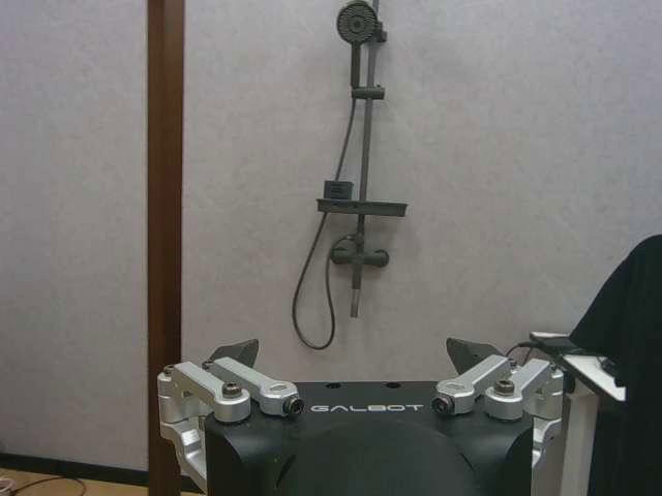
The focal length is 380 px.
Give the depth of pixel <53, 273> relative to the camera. About 134.5 cm from the camera.
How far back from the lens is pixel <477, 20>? The depth is 114.0 cm.
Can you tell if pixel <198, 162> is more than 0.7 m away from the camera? yes
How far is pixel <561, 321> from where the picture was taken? I'd say 118.4 cm.
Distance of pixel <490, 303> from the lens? Pixel <490, 303> sits about 120.3 cm away.
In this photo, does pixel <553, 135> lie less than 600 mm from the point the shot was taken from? no
